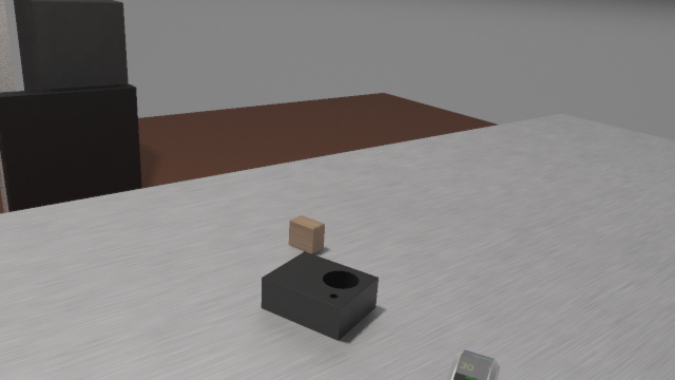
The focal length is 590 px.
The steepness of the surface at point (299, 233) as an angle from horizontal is 90°.
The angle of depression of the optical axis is 20°.
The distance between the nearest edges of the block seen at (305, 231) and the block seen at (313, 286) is 2.9 in.
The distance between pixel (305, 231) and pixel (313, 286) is 6.7 in.
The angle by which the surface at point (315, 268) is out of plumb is 90°.
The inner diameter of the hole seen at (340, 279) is 1.7 in.
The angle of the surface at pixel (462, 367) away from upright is 77°.
